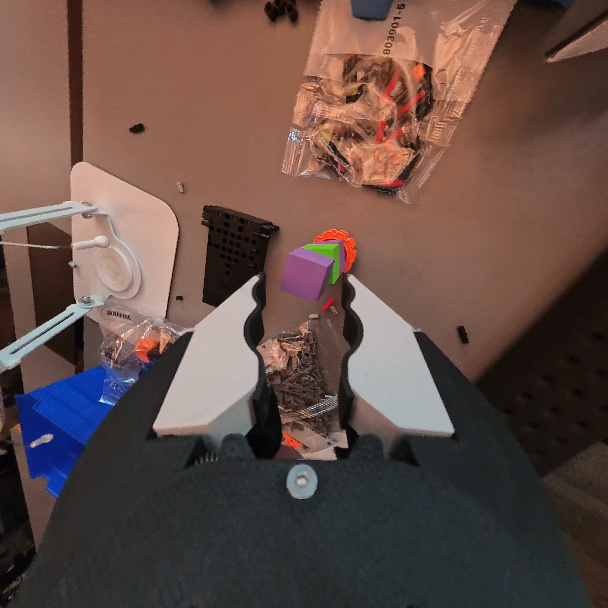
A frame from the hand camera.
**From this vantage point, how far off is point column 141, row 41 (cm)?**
I'd estimate 24.2 centimeters.

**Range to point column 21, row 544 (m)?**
Its depth is about 2.864 meters.

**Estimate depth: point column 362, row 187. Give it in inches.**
8.8 inches.

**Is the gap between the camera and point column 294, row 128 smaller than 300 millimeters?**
Yes

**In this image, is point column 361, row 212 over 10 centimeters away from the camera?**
Yes

